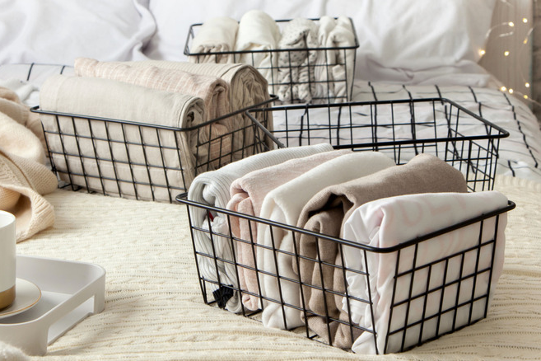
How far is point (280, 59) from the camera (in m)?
2.966
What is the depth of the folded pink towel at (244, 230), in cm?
195.2
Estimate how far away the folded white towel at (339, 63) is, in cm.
297.2
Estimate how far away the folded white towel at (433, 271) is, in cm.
171.9
